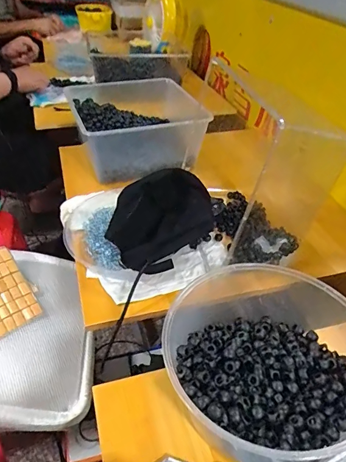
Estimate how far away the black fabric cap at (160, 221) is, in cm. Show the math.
Edges: (108, 241), (201, 182)
True size ≈ 18.3 cm
Apparent size = √((201 - 108)² + (241 - 182)²) = 110 px
Focal length ≈ 370 px
Depth = focal length · true size / apparent size = 370 · 18.3 / 110 = 61.6 cm
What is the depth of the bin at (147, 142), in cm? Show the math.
Edges: (73, 115), (212, 115)
True size ≈ 35.8 cm
Apparent size = 212 - 73 = 139 px
Depth = focal length · true size / apparent size = 370 · 35.8 / 139 = 95.3 cm
